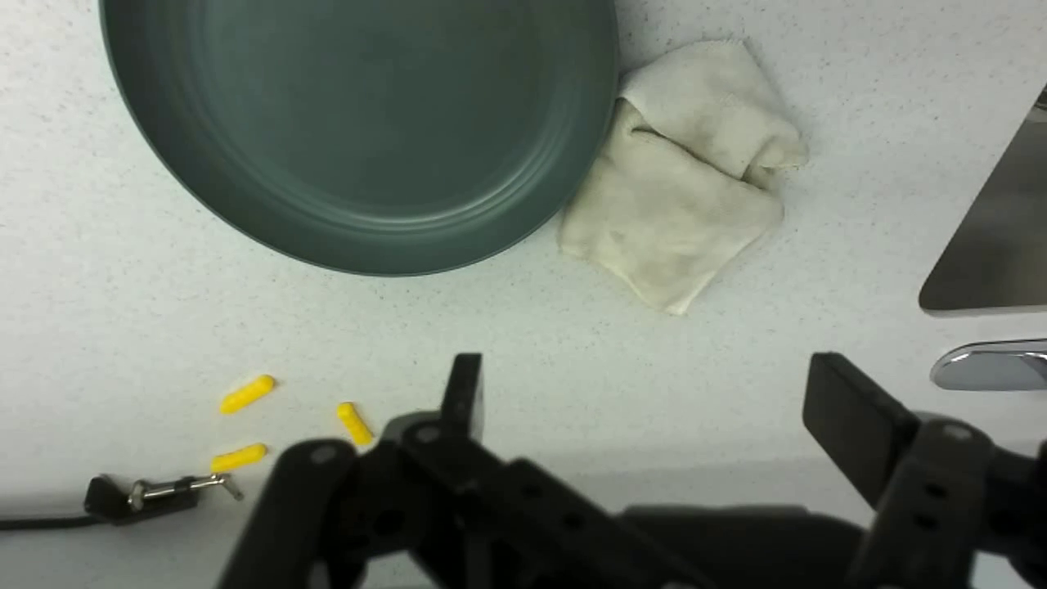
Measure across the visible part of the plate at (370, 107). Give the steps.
Actual size ≈ 25.7 cm
Edge pixels: (145, 138), (605, 138)
Size in the image = 605 - 145 = 460 px
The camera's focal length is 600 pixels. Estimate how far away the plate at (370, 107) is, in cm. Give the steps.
Distance from the camera = focal length * actual size / size in the image = 600 * 25.7 / 460 = 33.5 cm
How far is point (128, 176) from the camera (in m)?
0.36
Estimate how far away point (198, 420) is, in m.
0.52
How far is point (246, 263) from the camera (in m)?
0.42
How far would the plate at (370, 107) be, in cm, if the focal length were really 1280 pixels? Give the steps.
Distance from the camera = focal length * actual size / size in the image = 1280 * 25.7 / 460 = 71.5 cm
